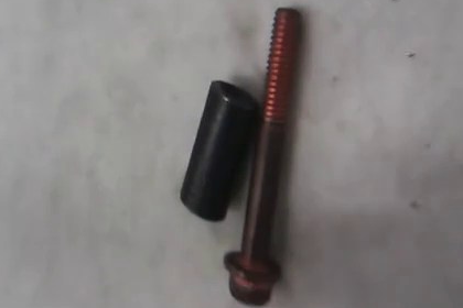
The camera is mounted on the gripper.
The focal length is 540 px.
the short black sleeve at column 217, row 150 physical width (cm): 2
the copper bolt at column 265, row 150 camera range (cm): 18
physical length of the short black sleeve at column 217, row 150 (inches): 2
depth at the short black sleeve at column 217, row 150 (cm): 18
